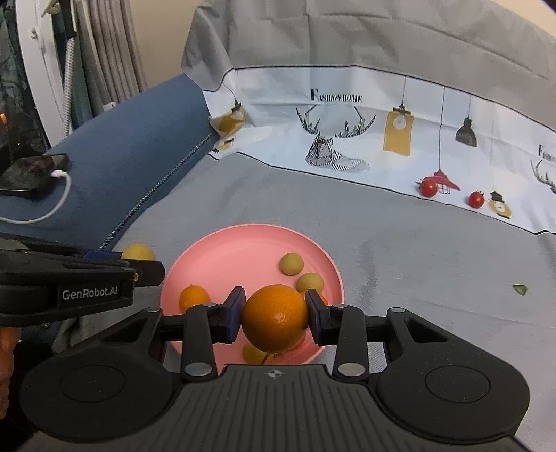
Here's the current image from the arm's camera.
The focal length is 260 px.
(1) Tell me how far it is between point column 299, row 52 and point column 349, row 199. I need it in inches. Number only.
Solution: 13.9
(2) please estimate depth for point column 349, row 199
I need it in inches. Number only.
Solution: 16.1
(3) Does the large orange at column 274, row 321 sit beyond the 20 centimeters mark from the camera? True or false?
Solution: False.
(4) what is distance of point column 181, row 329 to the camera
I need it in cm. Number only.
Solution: 8.8
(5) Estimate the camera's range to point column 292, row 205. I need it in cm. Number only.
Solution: 40.7
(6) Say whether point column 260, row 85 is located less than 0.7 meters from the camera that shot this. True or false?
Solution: True.
